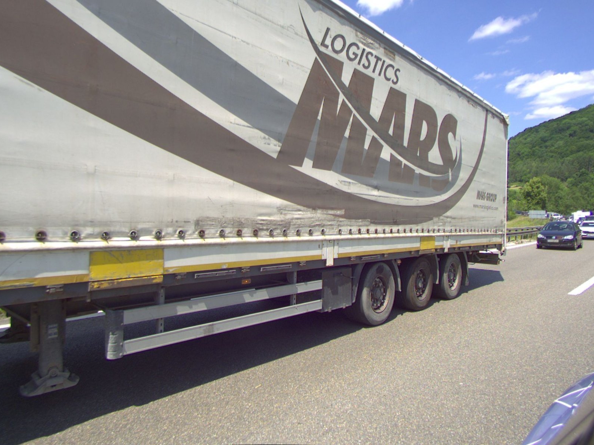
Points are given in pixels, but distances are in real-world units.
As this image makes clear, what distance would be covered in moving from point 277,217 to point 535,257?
47.6 feet

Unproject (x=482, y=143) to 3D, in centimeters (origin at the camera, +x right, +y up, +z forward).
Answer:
(376, 156, 780)

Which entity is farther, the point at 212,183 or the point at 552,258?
the point at 552,258

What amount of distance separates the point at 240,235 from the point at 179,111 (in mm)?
1176

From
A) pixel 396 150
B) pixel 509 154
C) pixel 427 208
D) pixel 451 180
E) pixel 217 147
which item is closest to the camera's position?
pixel 217 147

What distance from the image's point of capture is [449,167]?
22.1 feet

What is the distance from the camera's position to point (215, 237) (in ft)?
10.5

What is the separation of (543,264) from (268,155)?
1218cm

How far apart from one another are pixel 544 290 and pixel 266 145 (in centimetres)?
729

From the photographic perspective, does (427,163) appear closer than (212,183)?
No

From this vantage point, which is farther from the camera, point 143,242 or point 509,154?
point 509,154

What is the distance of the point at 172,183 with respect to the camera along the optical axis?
9.58 feet

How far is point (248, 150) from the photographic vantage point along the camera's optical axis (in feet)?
11.3

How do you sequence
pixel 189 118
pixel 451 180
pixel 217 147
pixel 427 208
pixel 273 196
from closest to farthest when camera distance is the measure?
pixel 189 118 → pixel 217 147 → pixel 273 196 → pixel 427 208 → pixel 451 180

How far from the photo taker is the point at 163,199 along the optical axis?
2866 millimetres

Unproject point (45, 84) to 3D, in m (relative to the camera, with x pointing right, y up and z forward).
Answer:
(-1.61, 0.85, 2.24)

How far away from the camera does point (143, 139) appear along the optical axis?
9.03 ft

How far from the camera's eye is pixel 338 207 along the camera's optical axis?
14.6 feet

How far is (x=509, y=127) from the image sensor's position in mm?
9210

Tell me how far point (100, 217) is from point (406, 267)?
15.7 feet

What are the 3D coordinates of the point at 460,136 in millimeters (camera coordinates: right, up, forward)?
(3047, 1554, 7153)

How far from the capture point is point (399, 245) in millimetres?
5574

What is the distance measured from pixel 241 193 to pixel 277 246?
0.70m
